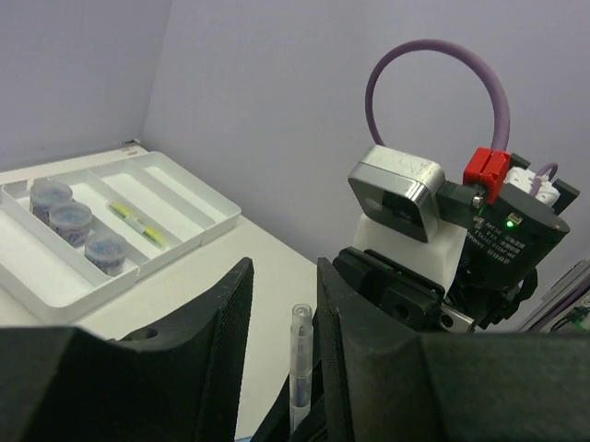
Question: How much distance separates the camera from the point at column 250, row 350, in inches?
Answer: Maybe 22.6 in.

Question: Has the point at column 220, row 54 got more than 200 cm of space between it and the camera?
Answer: no

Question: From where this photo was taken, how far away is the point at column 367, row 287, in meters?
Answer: Depth: 0.188 m.

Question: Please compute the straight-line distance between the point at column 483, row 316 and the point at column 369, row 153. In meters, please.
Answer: Straight line: 0.169 m.

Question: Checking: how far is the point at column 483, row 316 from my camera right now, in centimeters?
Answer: Approximately 26.2 cm.

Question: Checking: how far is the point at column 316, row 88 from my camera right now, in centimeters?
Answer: 76.1 cm.

